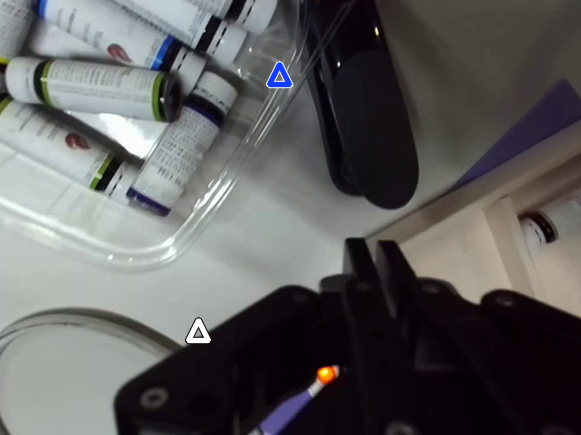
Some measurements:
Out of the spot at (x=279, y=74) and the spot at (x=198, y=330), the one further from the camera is the spot at (x=198, y=330).
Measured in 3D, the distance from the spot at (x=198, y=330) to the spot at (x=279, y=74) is 0.18 m.
